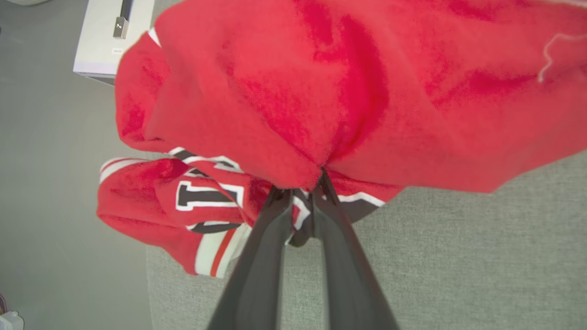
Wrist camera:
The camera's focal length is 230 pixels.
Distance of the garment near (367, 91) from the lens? 4 in
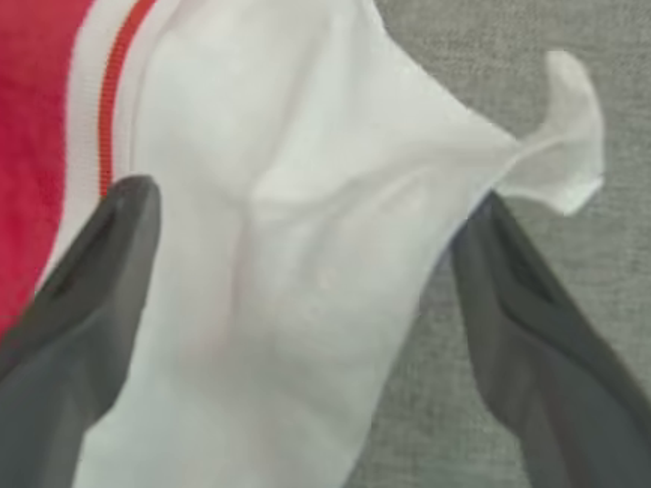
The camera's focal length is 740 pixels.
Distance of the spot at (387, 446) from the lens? 6 in
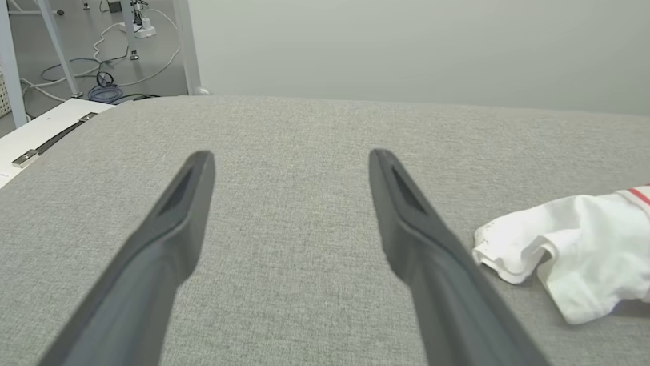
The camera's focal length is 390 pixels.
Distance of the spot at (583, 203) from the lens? 10 in
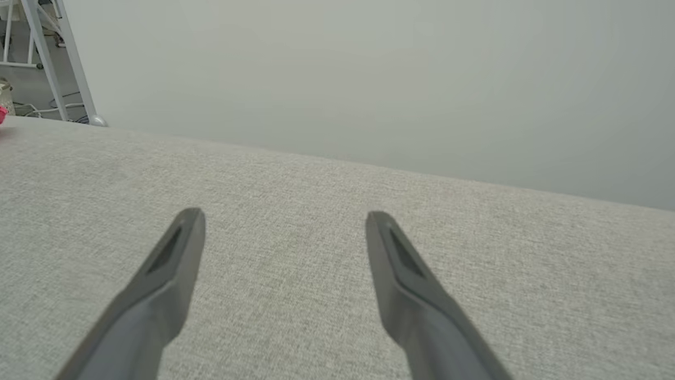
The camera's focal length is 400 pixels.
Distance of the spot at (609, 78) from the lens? 18 in
